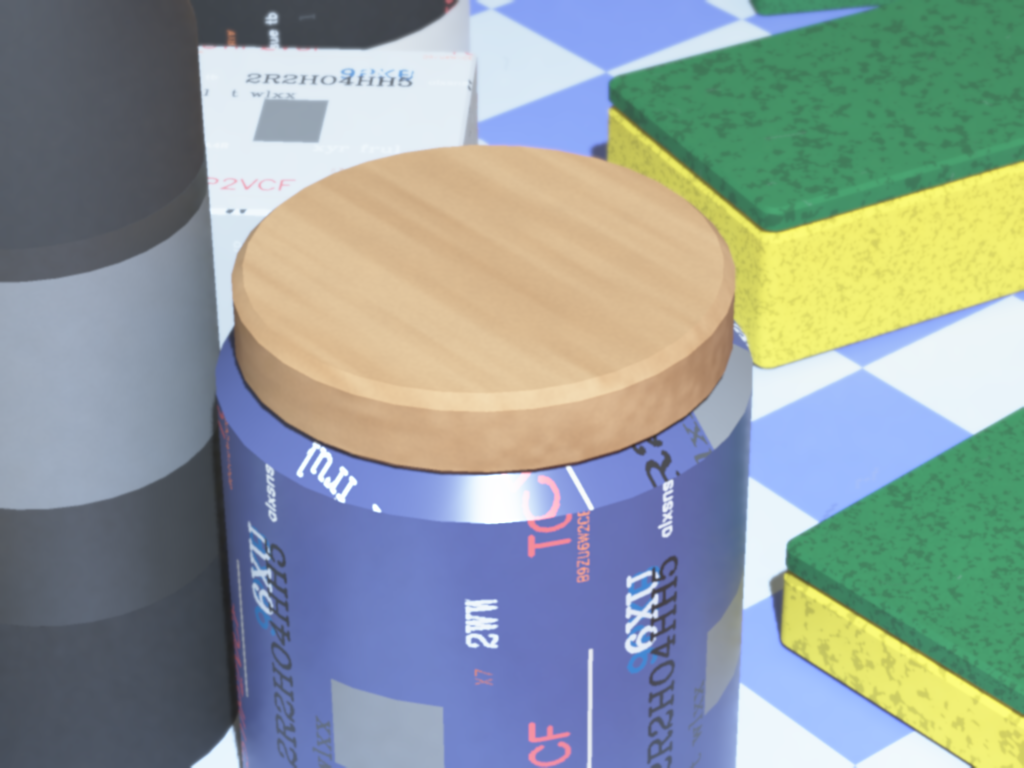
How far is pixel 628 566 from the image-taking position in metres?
0.48

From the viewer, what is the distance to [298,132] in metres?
0.60

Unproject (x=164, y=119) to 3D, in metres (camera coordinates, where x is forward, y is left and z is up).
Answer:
(0.486, 0.055, 0.042)

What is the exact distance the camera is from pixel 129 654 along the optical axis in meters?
0.53

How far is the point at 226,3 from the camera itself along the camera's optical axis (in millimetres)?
692

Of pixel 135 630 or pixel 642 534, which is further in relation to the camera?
pixel 135 630

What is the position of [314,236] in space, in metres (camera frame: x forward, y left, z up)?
(0.498, 0.032, 0.024)

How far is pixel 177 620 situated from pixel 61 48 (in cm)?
11.4

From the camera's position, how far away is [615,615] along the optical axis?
1.580 ft

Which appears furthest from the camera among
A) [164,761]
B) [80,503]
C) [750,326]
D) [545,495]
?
[750,326]

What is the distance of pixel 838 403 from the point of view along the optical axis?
2.136 ft

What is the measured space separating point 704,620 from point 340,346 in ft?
0.26

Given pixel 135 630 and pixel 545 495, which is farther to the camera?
pixel 135 630

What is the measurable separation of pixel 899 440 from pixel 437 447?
0.20 m

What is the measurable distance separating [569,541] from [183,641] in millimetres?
97

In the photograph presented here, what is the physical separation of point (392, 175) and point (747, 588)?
129mm

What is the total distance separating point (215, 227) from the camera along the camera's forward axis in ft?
1.89

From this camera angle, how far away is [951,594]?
55.4 centimetres

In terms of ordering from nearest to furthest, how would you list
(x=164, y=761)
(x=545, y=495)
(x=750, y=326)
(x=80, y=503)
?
(x=545, y=495), (x=80, y=503), (x=164, y=761), (x=750, y=326)

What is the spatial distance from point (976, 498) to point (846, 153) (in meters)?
0.11

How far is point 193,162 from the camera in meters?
0.50

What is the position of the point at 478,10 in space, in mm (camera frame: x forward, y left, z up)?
(809, 9, 99)
